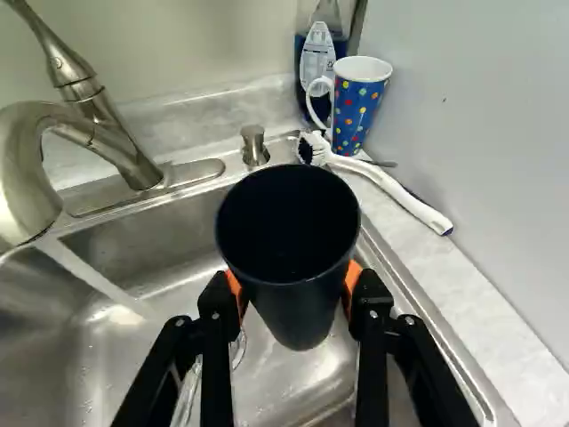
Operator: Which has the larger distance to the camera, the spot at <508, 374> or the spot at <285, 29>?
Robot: the spot at <285, 29>
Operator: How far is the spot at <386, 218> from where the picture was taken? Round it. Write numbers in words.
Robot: thirty-four centimetres
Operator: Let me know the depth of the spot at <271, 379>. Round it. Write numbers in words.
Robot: thirty-nine centimetres
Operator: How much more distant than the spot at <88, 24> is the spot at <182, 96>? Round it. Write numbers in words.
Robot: eleven centimetres
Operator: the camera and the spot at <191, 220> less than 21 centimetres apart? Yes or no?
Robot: no
